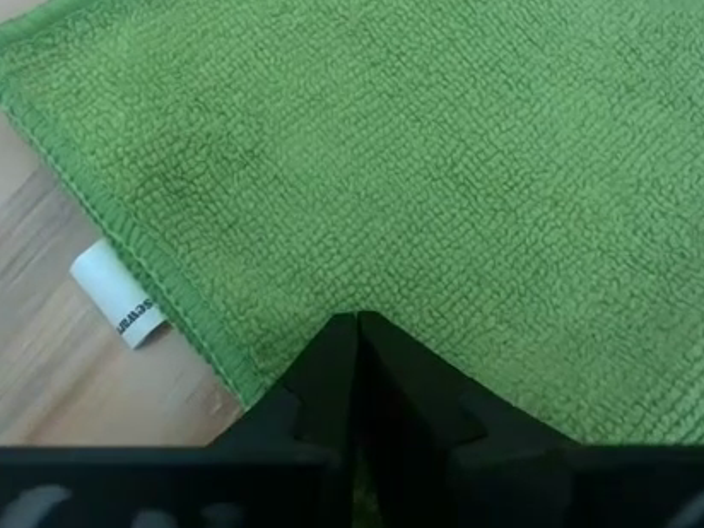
the small white tag @ column 120, row 296 length (metres): 0.022
range to the small white tag @ column 120, row 296 (metres): 0.108
